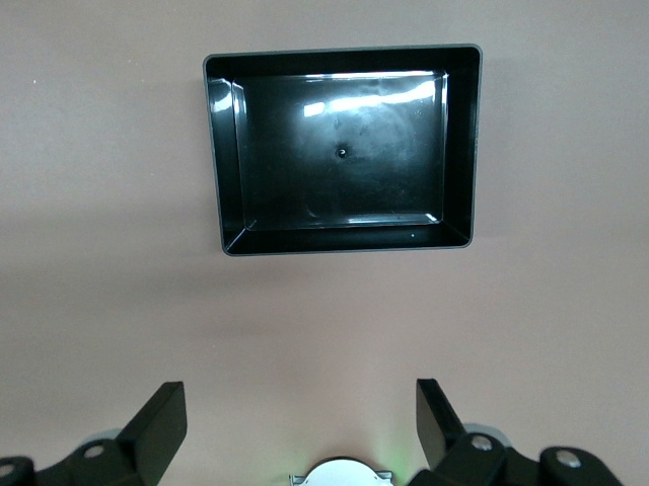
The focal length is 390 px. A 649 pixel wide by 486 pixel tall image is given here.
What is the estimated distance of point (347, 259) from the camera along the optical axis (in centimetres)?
61.1

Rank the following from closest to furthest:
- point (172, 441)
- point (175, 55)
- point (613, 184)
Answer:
point (172, 441)
point (175, 55)
point (613, 184)

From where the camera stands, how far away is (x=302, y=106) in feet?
1.816

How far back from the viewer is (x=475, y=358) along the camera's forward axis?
0.652 m

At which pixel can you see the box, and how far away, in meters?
(461, 153), 0.517 meters

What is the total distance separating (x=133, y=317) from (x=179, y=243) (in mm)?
153

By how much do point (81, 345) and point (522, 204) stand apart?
0.743 m

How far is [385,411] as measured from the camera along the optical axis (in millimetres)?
680

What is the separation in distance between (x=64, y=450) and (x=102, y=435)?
81 mm

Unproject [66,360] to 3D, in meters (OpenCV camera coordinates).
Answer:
(-0.440, 0.197, 0.657)

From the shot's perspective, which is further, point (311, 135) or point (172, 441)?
point (311, 135)

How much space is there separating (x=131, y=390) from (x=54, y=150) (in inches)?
16.05

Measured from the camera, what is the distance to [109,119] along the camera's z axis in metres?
0.557

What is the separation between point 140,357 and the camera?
0.656 metres

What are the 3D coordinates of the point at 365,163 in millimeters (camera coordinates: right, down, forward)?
(56, -119, 573)

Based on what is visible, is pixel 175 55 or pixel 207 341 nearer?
pixel 175 55

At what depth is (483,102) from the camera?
1.807ft

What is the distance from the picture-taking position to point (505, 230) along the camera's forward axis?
596 millimetres
